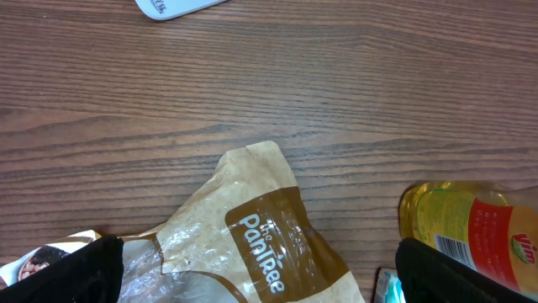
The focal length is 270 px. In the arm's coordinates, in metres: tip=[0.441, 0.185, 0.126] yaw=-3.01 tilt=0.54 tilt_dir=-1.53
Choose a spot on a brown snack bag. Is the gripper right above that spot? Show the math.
Brown snack bag: pixel (238, 249)
Spot straight below the gripper: (259, 216)
Offset right in the picture ≈ -0.014 m
Offset up in the picture ≈ -0.020 m
Picture right, in the arm's axes = (cos(yaw), sin(yaw)) = (cos(-3.01), sin(-3.01)) = (-0.991, -0.131)
Picture up, in the arm's axes = (-sin(yaw), cos(yaw)) = (0.131, -0.991)
Move = offset right · picture right + offset up · picture up = -0.014 · (-0.991, -0.131) + (-0.020) · (0.131, -0.991) = (0.011, 0.022) m
New position = tip + move = (0.441, 0.185) + (0.011, 0.022) = (0.452, 0.207) m
Distance to move = √(0.011² + 0.022²) = 0.025 m
Lined up (within 0.02 m)? 0.025 ≥ 0.02, so no
